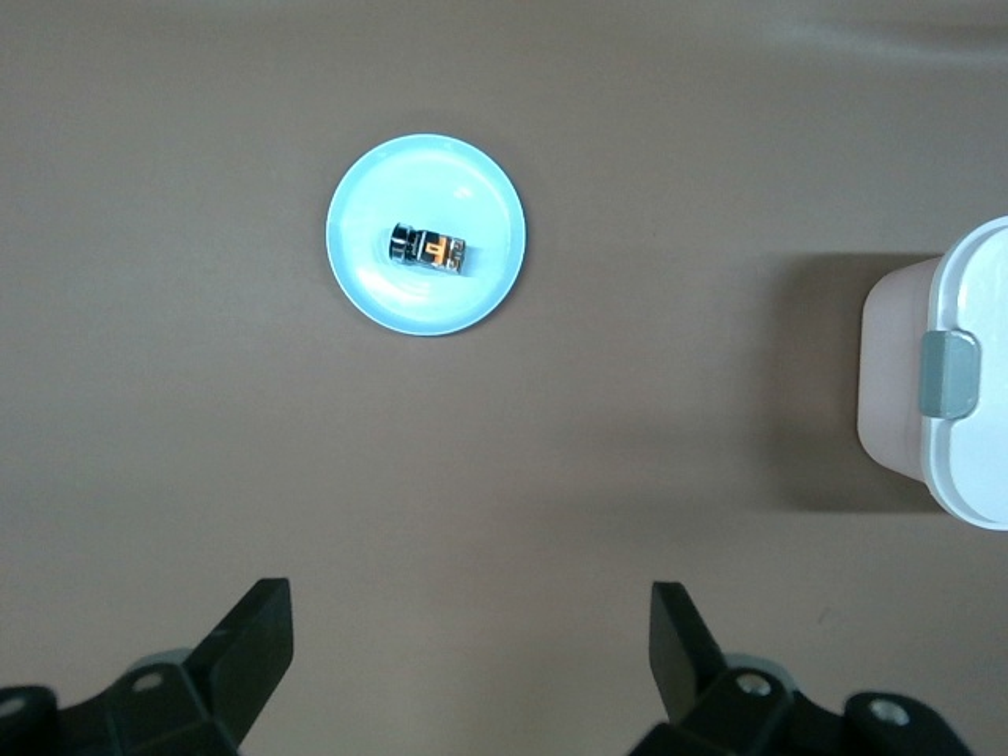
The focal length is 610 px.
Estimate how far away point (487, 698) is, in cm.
61.6
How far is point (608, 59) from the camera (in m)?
0.58
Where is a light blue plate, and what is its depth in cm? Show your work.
Pixel: (429, 181)
Edges: (355, 305), (495, 164)
Span in pixels = sqrt((495 - 355)^2 + (305 - 164)^2) = 199 px
True span: about 18.6 cm
Distance = focal length * true span / span in pixels = 610 * 18.6 / 199 = 57.0 cm
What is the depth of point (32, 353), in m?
0.59
